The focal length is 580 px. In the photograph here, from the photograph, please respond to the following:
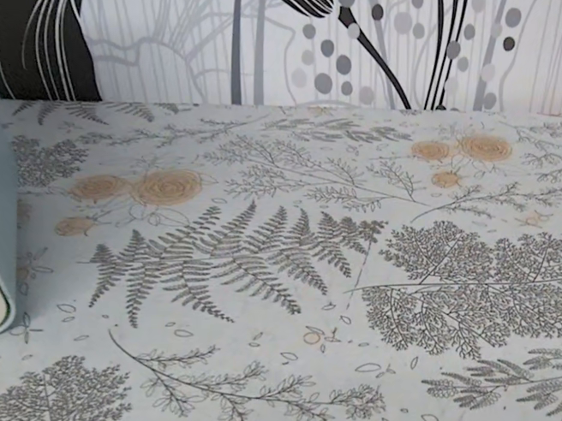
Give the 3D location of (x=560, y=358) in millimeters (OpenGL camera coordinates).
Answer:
(128, -63, -239)

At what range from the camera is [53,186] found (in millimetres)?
401

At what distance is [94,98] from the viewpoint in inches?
20.15

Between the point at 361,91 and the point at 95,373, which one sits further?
the point at 361,91

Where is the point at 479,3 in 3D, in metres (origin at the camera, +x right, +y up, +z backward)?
(0.153, 0.145, -0.440)

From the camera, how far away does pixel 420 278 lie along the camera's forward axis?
0.30m

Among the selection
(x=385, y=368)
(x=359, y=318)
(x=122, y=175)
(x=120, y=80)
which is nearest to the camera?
(x=385, y=368)

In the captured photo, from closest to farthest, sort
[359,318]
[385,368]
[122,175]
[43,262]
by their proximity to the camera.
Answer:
1. [385,368]
2. [359,318]
3. [43,262]
4. [122,175]

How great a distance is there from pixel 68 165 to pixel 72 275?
0.11 metres

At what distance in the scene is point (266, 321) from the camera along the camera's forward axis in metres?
0.28

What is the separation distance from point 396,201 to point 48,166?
22.0 centimetres

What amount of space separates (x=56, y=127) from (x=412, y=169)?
24.9 centimetres

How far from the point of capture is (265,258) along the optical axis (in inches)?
12.67

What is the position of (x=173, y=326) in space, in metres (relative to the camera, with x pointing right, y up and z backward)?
(-0.047, -0.052, -0.287)

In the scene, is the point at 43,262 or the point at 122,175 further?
the point at 122,175

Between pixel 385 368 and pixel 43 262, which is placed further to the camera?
pixel 43 262

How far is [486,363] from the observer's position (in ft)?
0.80

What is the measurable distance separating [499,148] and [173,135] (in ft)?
0.76

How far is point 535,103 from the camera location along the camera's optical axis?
463mm

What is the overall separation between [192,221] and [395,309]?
0.14 meters

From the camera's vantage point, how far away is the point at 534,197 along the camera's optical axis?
0.35 metres

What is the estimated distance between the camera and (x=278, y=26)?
469 mm

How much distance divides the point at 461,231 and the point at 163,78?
10.70 inches
